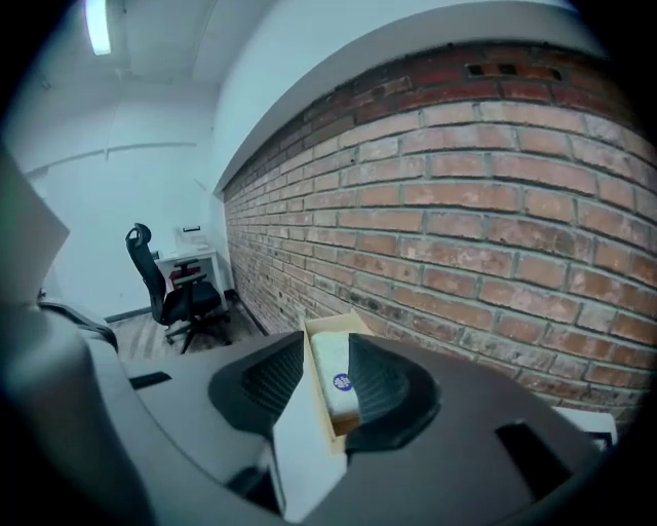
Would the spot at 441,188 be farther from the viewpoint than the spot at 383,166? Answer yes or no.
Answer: No
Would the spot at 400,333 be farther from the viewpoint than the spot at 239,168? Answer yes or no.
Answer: No
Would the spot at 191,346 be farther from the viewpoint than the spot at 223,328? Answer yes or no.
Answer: No
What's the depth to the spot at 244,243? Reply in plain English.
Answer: Maybe 1211mm.
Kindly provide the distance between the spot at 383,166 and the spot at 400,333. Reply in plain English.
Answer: Estimated: 424mm.
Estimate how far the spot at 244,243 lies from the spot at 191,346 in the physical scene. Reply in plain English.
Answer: My estimate is 1106mm.
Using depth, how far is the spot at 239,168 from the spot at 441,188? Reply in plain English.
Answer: Looks like 1396mm.
